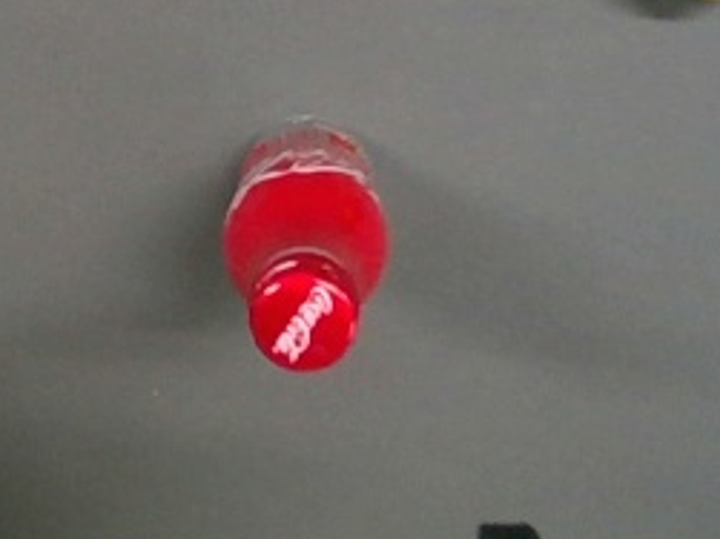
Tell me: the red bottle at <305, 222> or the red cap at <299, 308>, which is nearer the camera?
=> red cap
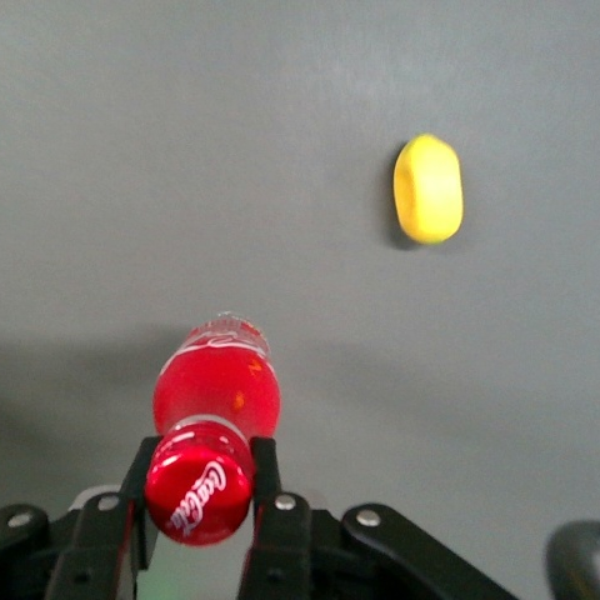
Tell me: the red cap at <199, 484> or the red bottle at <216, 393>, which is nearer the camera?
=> red cap
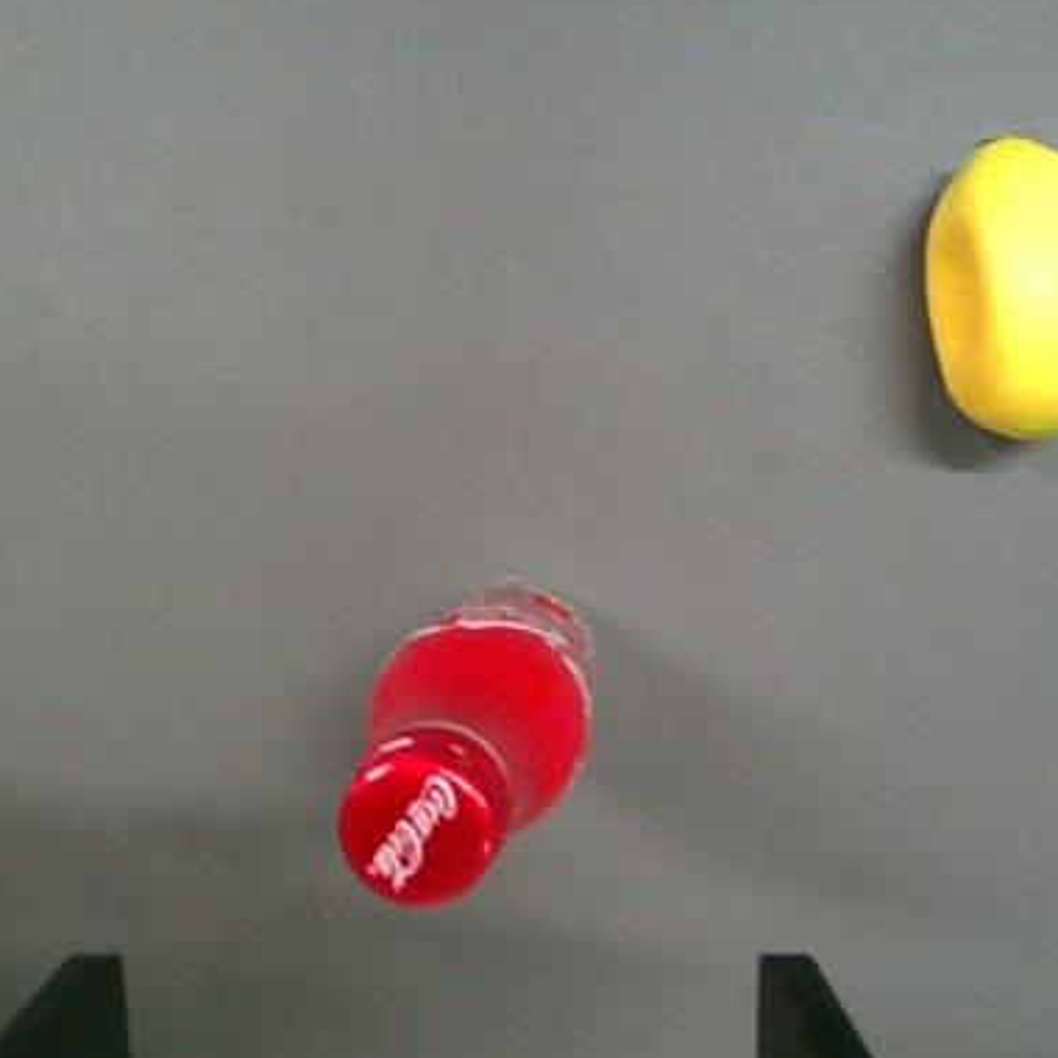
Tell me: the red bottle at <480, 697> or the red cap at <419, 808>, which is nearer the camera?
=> red cap
